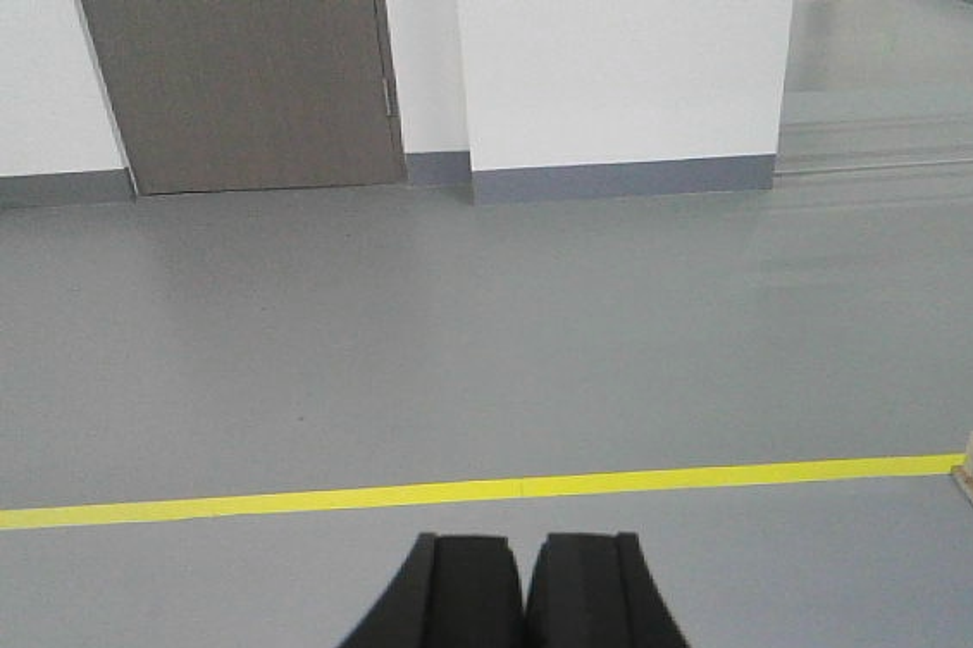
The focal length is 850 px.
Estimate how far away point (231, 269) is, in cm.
241.9
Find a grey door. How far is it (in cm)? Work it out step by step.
Position in the image: (240, 93)
Edge pixels: (111, 98), (395, 85)
Size in the image = sqrt((395 - 111)^2 + (98 - 85)^2) = 284 px
Real size ≈ 92.5 cm
Depth = focal length * real size / size in the image = 850 * 92.5 / 284 = 276.8 cm
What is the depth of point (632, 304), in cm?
210.6
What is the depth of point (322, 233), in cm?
261.1
